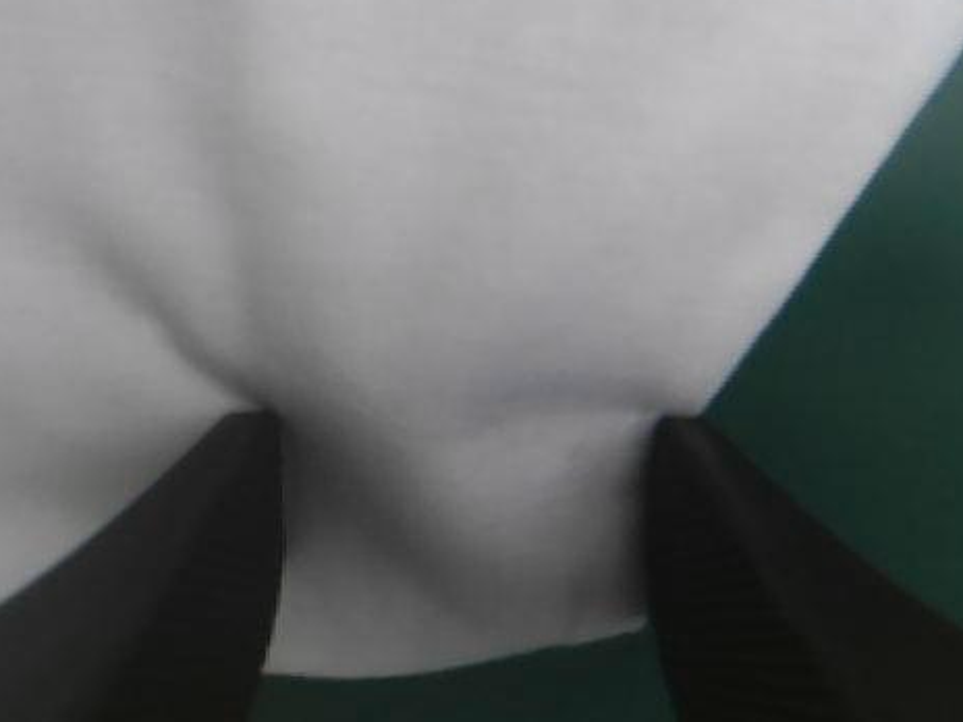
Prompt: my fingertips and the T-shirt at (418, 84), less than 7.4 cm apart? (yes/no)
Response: Yes.

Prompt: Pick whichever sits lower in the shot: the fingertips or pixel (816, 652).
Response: Pixel (816, 652).

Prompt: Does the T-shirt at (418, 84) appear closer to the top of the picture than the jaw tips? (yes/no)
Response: Yes.

